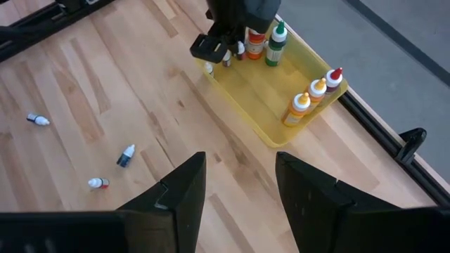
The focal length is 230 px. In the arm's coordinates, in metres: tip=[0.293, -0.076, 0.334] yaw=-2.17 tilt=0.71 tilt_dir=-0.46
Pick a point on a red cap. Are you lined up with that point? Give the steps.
Red cap: pixel (335, 76)
Where the gripper would land if it went straight down: (250, 195)
Gap right in the image ≈ 0.151 m
Gap up in the image ≈ 0.190 m
Image right, in the arm's axes = (cos(yaw), sin(yaw)) = (cos(-2.17), sin(-2.17)) = (-0.564, -0.826)
Image up, in the arm's axes = (-sin(yaw), cos(yaw)) = (0.826, -0.564)
Move = gap right · image right + gap up · image up = 0.151 · (-0.564, -0.826) + 0.190 · (0.826, -0.564) = (0.072, -0.232) m
New position = tip + move = (0.293, -0.076) + (0.072, -0.232) = (0.365, -0.308) m
Length of the move = √(0.072² + (-0.232)²) = 0.243 m
Lined up (within 0.02 m)? 0.243 ≥ 0.02, so no
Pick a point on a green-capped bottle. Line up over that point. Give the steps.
Green-capped bottle: pixel (278, 37)
Where the gripper would land if it went straight down: (250, 195)
Gap right in the image ≈ 0.065 m
Gap up in the image ≈ 0.281 m
Image right, in the arm's axes = (cos(yaw), sin(yaw)) = (cos(-2.17), sin(-2.17)) = (-0.564, -0.826)
Image up, in the arm's axes = (-sin(yaw), cos(yaw)) = (0.826, -0.564)
Move = gap right · image right + gap up · image up = 0.065 · (-0.564, -0.826) + 0.281 · (0.826, -0.564) = (0.195, -0.212) m
New position = tip + move = (0.293, -0.076) + (0.195, -0.212) = (0.488, -0.288) m
Length of the move = √(0.195² + (-0.212)²) = 0.288 m
Lined up before moving (within 0.02 m)? 0.288 ≥ 0.02, so no
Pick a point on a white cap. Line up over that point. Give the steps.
White cap: pixel (94, 183)
Where the gripper would land if it went straight down: (250, 195)
Gap right in the image ≈ -0.285 m
Gap up in the image ≈ 0.020 m
Image right, in the arm's axes = (cos(yaw), sin(yaw)) = (cos(-2.17), sin(-2.17)) = (-0.564, -0.826)
Image up, in the arm's axes = (-sin(yaw), cos(yaw)) = (0.826, -0.564)
Move = gap right · image right + gap up · image up = -0.285 · (-0.564, -0.826) + 0.020 · (0.826, -0.564) = (0.177, 0.224) m
New position = tip + move = (0.293, -0.076) + (0.177, 0.224) = (0.470, 0.148) m
Length of the move = √(0.177² + 0.224²) = 0.285 m
Lined up before moving (within 0.02 m)? 0.285 ≥ 0.02, so no
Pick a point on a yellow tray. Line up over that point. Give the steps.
Yellow tray: pixel (260, 87)
Where the gripper would land if it went straight down: (250, 195)
Gap right in the image ≈ 0.030 m
Gap up in the image ≈ 0.227 m
Image right, in the arm's axes = (cos(yaw), sin(yaw)) = (cos(-2.17), sin(-2.17)) = (-0.564, -0.826)
Image up, in the arm's axes = (-sin(yaw), cos(yaw)) = (0.826, -0.564)
Move = gap right · image right + gap up · image up = 0.030 · (-0.564, -0.826) + 0.227 · (0.826, -0.564) = (0.171, -0.153) m
New position = tip + move = (0.293, -0.076) + (0.171, -0.153) = (0.464, -0.229) m
Length of the move = √(0.171² + (-0.153)²) = 0.229 m
Lined up before moving (within 0.02 m)? 0.229 ≥ 0.02, so no
